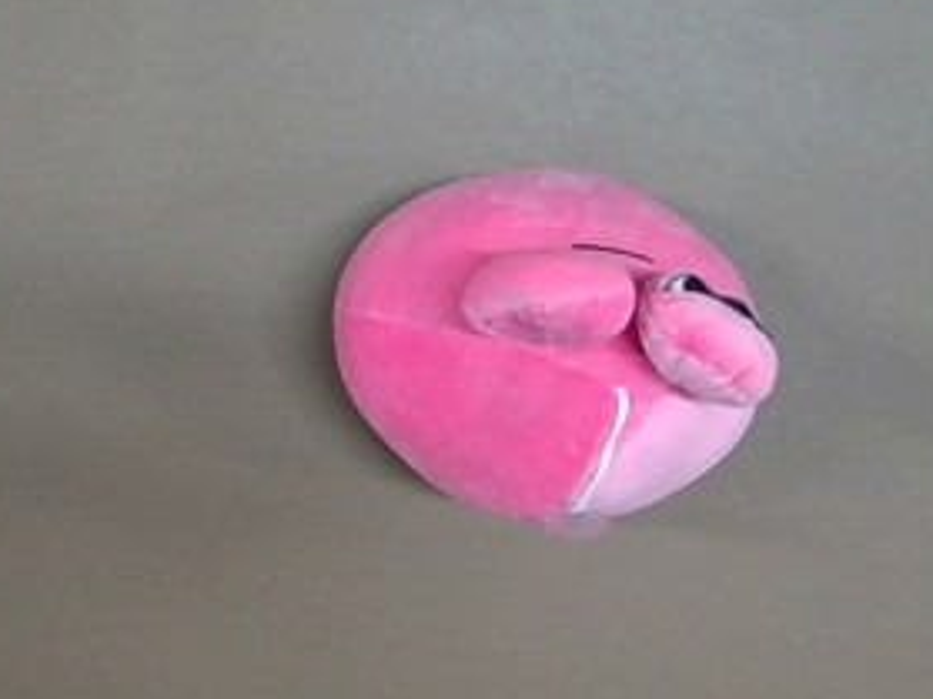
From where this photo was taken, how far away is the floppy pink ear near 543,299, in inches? 17.8 in from the camera.
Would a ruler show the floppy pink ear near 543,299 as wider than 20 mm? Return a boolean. True
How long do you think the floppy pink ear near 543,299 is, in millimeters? 62 mm, roughly.
